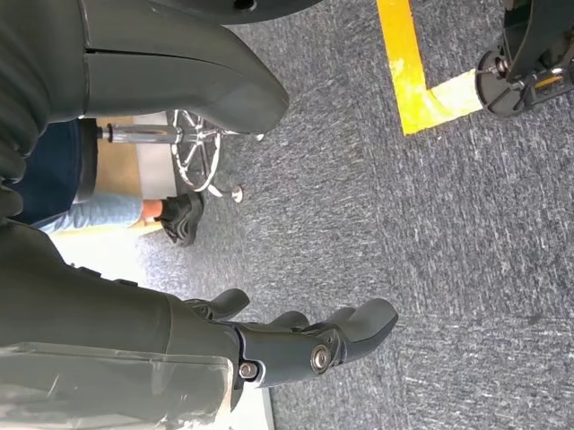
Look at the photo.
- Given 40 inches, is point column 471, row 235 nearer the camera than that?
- Yes.
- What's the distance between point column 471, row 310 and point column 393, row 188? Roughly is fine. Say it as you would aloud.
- Ten inches.
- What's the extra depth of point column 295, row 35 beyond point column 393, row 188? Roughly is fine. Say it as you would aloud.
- Seven inches.
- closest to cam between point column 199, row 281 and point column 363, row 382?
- Point column 363, row 382.
